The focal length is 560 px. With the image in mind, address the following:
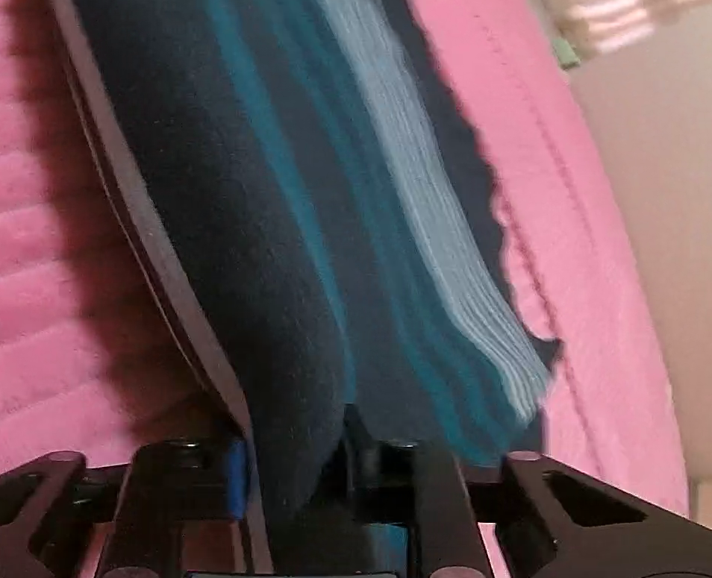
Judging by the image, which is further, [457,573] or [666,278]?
[666,278]

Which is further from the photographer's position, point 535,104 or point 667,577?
point 535,104

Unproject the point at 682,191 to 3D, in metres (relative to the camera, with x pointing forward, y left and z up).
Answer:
(1.242, -0.841, 0.245)

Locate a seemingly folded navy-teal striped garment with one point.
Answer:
(236,84)

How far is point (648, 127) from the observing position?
127.3 centimetres

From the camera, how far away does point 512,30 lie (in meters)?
0.827

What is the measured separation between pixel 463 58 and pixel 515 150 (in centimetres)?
10.0

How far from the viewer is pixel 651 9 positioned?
1.748 m

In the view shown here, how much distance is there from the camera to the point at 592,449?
1.455 ft

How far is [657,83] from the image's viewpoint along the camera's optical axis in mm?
1243

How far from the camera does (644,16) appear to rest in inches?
69.59

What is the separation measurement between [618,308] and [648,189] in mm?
730

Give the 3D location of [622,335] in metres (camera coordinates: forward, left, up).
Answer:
(0.710, -0.369, -0.064)

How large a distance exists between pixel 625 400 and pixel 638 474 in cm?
9.5

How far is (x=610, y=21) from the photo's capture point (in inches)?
72.22

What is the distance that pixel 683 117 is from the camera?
1.215 metres

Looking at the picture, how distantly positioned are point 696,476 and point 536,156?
1189 mm

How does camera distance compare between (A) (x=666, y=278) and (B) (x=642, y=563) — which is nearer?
(B) (x=642, y=563)
